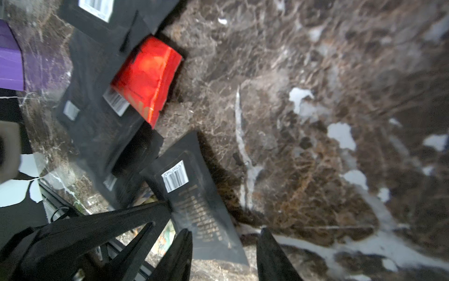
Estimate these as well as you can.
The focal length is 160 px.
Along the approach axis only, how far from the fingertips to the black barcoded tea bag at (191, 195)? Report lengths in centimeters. 2.7 centimetres.
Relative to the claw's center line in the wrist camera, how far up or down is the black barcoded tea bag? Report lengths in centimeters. 0.3 centimetres up.
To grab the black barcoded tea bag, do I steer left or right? Left.
